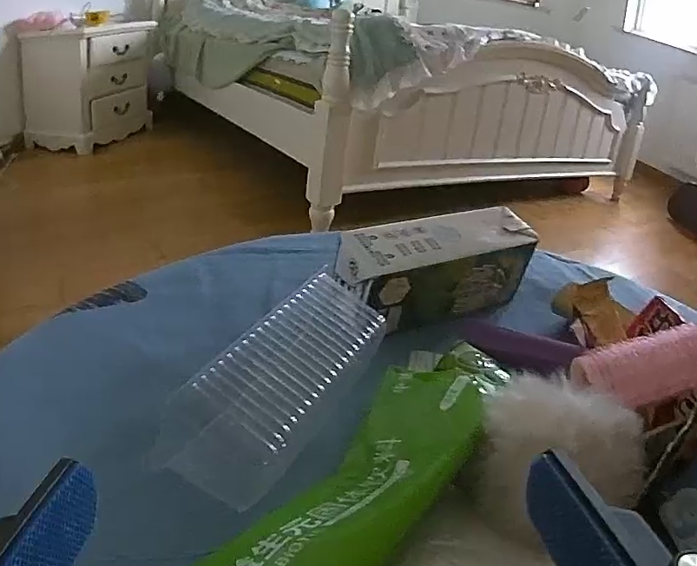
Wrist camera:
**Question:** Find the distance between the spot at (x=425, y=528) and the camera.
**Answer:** Approx. 0.16 m.

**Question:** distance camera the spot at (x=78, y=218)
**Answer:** Approx. 1.64 m.

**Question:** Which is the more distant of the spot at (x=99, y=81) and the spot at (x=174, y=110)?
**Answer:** The spot at (x=174, y=110).

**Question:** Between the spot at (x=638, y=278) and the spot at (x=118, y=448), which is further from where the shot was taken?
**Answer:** The spot at (x=638, y=278).

